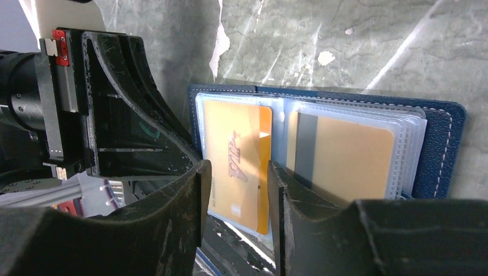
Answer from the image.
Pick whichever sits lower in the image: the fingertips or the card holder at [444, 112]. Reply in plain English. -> The fingertips are lower in the image.
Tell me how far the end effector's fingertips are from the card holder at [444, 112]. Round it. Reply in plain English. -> Distance from the fingertips to the card holder at [444, 112]: 0.10 metres.
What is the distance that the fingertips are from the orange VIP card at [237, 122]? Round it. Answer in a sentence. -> The orange VIP card at [237, 122] lies roughly 0.03 metres from the fingertips.
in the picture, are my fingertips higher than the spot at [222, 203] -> Yes.
